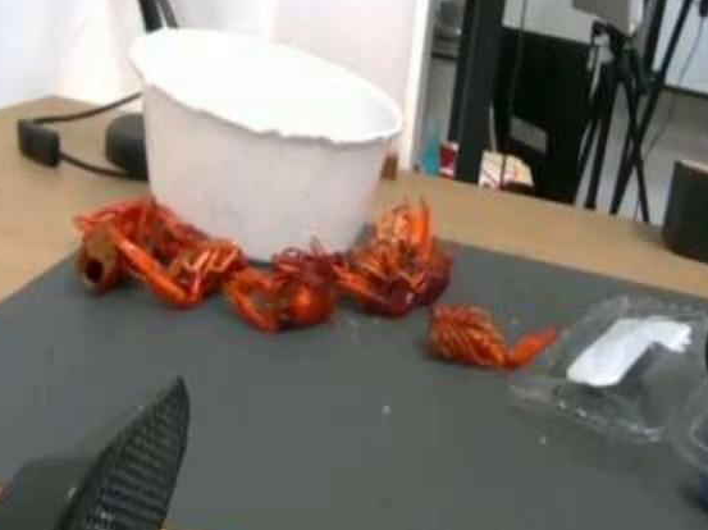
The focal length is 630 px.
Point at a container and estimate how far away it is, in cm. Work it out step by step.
Position in the image: (265, 138)
Endpoints: (143, 102), (372, 192)
Span in the image = sqrt((372 - 143)^2 + (192 - 102)^2) = 246 px
Actual span: about 17.9 cm
Distance = focal length * actual span / span in the image = 630 * 17.9 / 246 = 45.8 cm
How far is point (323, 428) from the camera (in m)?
0.338
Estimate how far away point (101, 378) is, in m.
0.341
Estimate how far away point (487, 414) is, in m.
0.377
